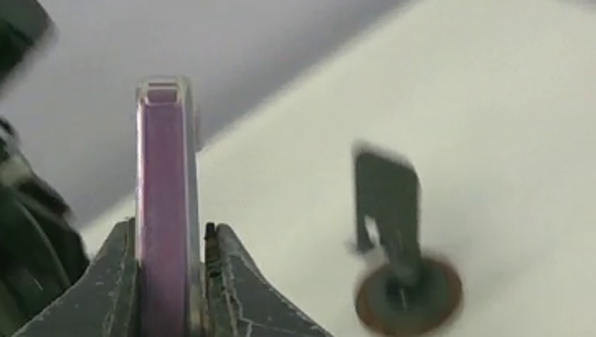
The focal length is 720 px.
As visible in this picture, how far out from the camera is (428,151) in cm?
77.7

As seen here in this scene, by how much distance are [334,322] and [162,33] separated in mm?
416

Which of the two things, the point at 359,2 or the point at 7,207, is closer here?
the point at 7,207

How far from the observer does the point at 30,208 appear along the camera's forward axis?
370mm

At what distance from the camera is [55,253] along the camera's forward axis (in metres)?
0.37

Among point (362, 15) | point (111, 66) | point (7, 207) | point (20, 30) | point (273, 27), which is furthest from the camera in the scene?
point (362, 15)

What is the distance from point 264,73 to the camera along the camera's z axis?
968mm

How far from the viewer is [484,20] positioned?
35.11 inches

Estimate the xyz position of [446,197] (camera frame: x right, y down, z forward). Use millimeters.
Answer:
(140, 28, 724)

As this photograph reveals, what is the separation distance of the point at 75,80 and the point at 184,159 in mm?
755

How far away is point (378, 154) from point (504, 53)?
33.3 centimetres

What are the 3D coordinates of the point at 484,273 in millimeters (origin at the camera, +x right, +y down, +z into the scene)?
(157, 90, 650)

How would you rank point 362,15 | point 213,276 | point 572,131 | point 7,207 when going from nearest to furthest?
point 213,276 < point 7,207 < point 572,131 < point 362,15

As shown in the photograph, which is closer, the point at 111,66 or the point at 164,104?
the point at 164,104

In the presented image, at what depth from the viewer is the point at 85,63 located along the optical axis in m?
0.83

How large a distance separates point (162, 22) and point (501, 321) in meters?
0.51

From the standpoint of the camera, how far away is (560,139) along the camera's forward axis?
726 mm

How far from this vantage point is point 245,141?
89.7 cm

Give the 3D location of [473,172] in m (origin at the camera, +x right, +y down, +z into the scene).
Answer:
(0.167, 0.004, 0.734)

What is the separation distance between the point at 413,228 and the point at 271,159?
309 millimetres

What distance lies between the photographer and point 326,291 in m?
0.69

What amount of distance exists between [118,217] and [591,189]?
536 mm

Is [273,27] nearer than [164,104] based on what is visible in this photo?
No
